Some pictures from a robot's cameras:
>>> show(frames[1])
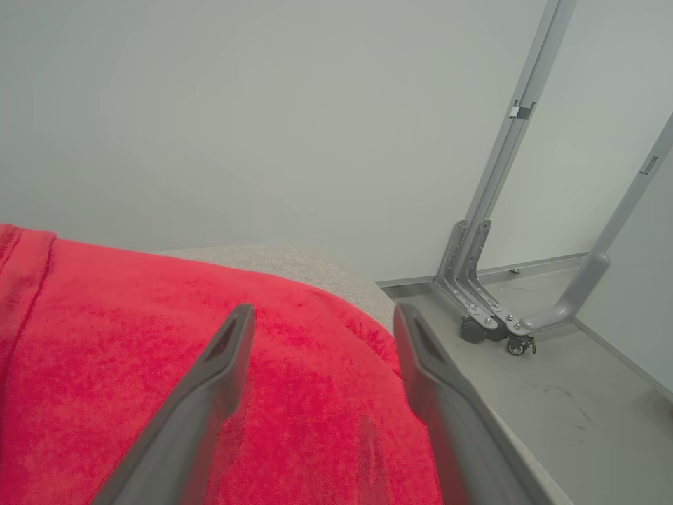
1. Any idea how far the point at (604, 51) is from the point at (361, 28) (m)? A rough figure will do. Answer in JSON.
{"estimate_m": 0.55}
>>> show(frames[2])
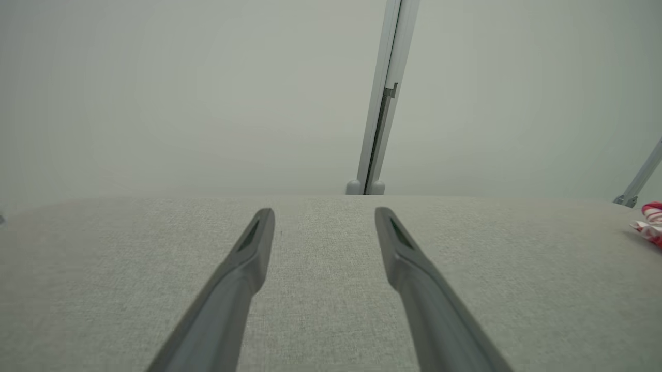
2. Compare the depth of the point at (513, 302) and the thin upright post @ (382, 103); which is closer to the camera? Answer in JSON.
{"estimate": "point at (513, 302)"}
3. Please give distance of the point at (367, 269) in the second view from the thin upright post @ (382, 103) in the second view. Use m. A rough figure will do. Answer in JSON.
{"estimate_m": 0.53}
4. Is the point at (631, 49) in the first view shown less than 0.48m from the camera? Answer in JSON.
{"estimate": false}
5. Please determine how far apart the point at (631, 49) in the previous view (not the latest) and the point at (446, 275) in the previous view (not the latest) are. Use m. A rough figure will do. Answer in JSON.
{"estimate_m": 0.63}
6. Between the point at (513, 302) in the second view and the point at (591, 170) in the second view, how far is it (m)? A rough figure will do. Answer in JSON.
{"estimate_m": 0.99}
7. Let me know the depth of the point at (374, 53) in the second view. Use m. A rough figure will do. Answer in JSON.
{"estimate_m": 0.58}
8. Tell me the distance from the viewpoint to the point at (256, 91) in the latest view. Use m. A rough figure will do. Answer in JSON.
{"estimate_m": 0.58}
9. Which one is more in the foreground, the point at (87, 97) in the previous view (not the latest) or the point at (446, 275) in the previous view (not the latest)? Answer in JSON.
{"estimate": "point at (87, 97) in the previous view (not the latest)"}
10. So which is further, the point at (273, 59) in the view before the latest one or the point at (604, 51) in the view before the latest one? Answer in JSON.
{"estimate": "point at (604, 51) in the view before the latest one"}
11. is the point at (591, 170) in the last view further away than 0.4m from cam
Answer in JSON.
{"estimate": true}
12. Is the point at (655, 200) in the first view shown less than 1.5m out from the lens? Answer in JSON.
{"estimate": true}
